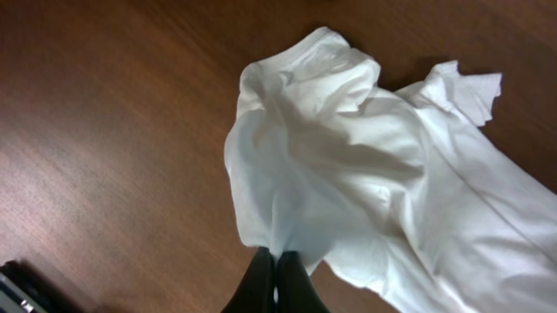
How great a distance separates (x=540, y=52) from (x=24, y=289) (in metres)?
0.661

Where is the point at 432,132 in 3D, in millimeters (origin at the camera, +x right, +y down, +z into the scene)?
(176, -28, 324)

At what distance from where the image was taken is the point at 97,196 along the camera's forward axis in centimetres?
32.8

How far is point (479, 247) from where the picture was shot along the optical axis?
0.315 metres

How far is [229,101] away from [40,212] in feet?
0.841

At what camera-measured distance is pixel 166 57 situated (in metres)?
0.344

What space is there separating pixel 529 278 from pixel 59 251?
53.4 centimetres

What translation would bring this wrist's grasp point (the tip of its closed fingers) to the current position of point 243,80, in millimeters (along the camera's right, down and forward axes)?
(-40, -120, 223)

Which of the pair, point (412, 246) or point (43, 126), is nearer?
point (412, 246)

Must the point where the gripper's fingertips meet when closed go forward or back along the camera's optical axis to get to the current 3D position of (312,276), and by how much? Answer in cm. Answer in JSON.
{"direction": "forward", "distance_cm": 22.6}

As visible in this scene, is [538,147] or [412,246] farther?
[538,147]

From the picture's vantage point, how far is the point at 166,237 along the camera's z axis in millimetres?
324

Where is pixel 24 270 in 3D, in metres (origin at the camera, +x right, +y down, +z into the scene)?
(-0.292, 0.130, 0.321)

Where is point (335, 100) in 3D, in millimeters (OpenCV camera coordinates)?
(63, -64, 319)

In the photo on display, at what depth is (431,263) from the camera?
30.8cm

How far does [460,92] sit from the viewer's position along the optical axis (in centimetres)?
33.0

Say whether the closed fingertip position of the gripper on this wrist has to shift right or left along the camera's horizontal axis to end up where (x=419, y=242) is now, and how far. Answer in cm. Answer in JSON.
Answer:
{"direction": "right", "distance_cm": 15.4}

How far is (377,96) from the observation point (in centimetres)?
31.8

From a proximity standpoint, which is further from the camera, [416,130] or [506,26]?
[506,26]

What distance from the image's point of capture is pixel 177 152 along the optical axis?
0.333 m

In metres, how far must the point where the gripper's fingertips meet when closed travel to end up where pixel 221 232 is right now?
0.245

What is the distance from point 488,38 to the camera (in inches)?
13.70

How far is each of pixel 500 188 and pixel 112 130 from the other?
462mm

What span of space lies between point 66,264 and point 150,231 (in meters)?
0.103

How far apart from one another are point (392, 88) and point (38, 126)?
430 mm
